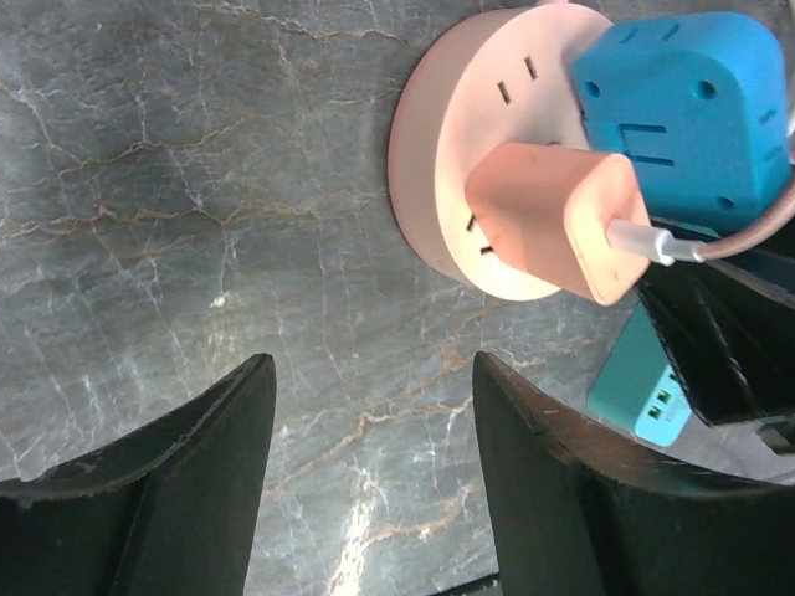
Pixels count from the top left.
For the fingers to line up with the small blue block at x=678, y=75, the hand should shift 83 mm right.
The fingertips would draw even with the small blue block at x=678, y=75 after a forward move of 56 mm.
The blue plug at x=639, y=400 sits 183 mm from the gripper's fingertips.
